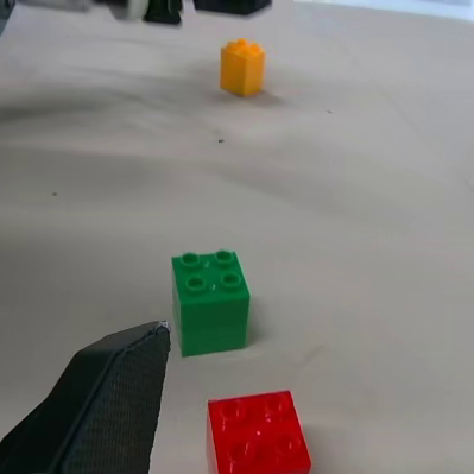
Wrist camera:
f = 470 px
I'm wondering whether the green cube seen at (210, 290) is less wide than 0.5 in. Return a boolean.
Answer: False
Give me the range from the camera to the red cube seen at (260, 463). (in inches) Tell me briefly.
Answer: About 6.0 in from the camera.
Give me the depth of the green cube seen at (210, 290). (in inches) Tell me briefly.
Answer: Approximately 8.2 in.
